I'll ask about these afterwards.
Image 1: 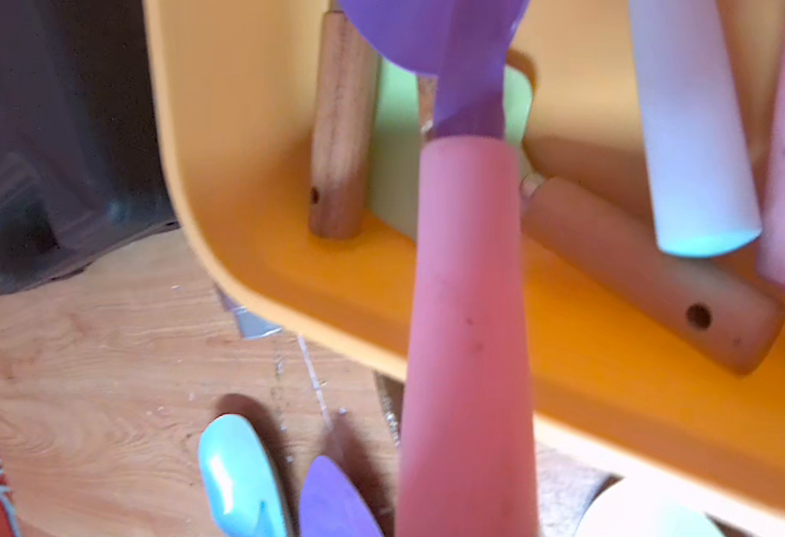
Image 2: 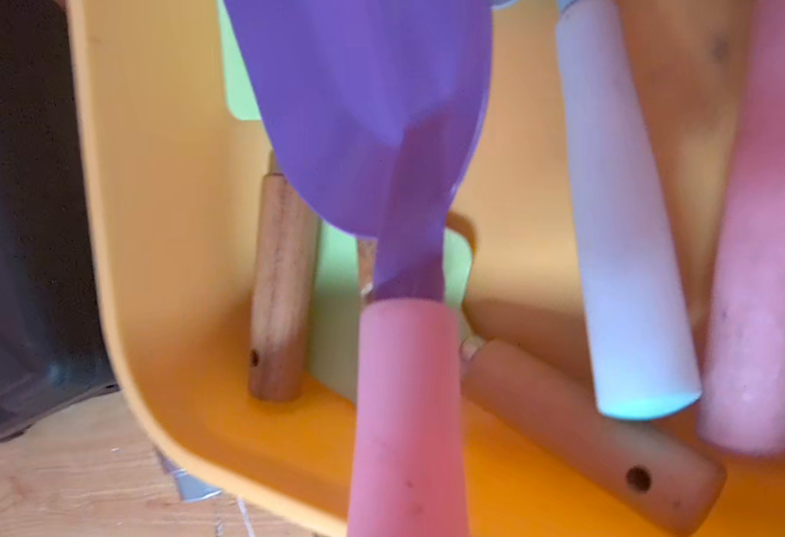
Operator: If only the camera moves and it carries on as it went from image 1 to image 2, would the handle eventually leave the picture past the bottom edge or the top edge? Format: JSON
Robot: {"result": "the bottom edge"}
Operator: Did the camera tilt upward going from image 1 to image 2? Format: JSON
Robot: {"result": "yes"}
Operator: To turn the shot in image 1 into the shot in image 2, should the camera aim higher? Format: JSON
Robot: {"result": "yes"}
